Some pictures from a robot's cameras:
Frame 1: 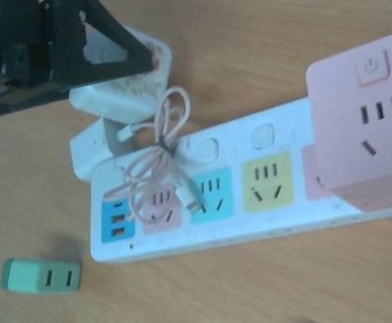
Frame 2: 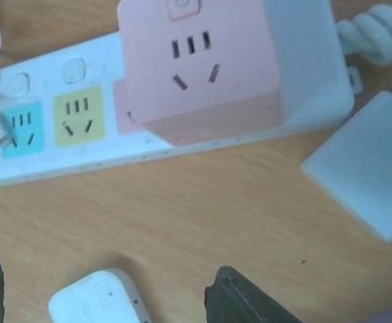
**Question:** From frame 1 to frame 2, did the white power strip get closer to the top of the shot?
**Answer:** Yes.

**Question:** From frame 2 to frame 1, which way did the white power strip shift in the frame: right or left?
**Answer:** Right.

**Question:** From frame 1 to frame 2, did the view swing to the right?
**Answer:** Yes.

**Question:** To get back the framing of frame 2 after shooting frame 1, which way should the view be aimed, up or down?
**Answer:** Down.

